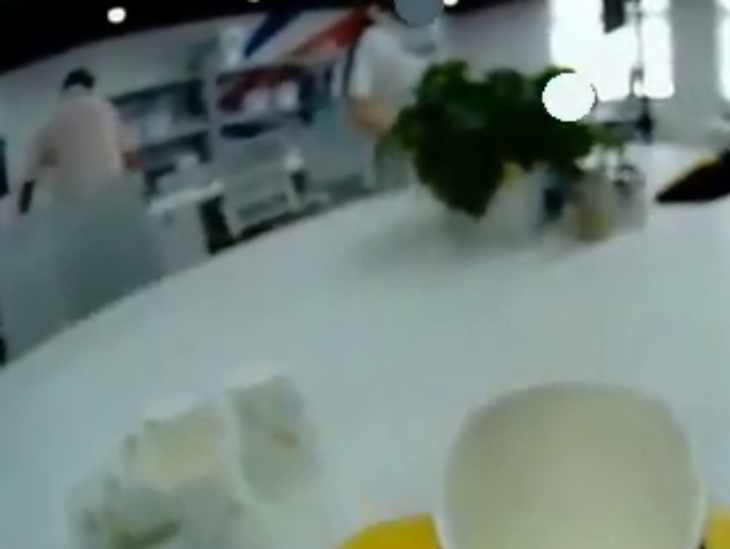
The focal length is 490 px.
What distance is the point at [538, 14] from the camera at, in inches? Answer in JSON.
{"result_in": 216.2}
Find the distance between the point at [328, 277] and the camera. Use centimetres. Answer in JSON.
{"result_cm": 76.2}
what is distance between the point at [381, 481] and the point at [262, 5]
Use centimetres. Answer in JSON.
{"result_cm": 592.7}
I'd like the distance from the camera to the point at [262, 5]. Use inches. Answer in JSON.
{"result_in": 199.9}
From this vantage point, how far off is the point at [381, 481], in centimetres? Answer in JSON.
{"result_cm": 31.6}
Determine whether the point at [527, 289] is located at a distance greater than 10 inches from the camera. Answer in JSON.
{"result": true}
